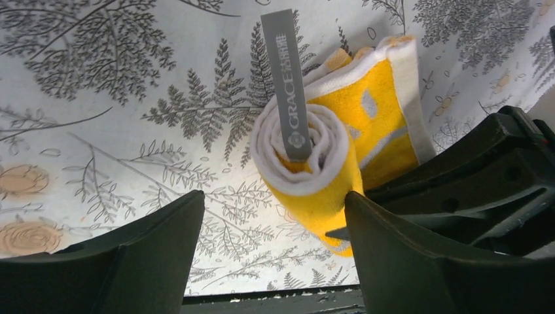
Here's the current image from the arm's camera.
How far are the fingers' ends from the yellow towel located at [368, 132]?

0.071 meters

How much reach is still needed along the approach axis to get level with the grey tag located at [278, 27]?

0.035 meters

If the jaws kept going straight ahead, would they pass within 0.04 meters of the grey tag?

nope

